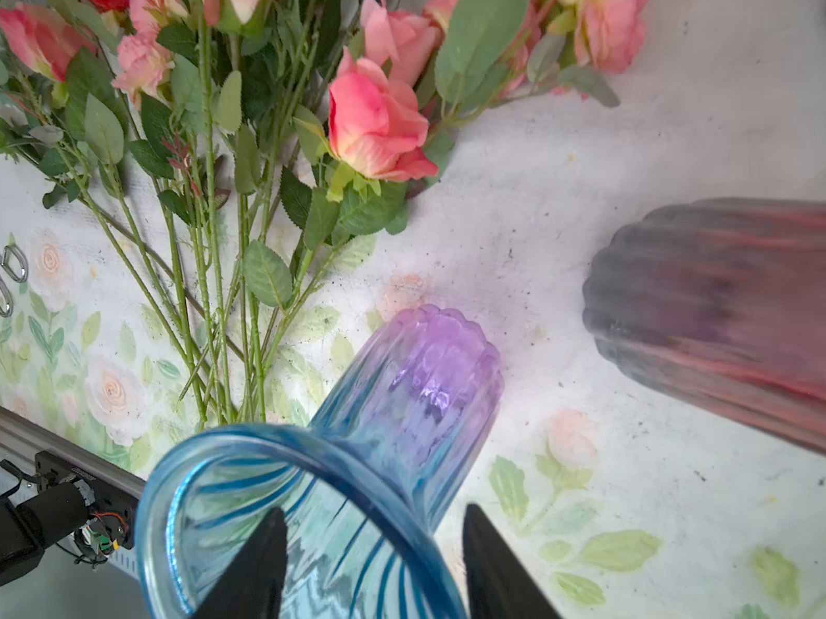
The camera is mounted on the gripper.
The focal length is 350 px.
### Left of the end effector or right of it, where's the rose-tinted vase @ (733,290)?
From what I can see, right.

### How far away from the viewer does the rose-tinted vase @ (733,290) sit?
That's 129 millimeters.

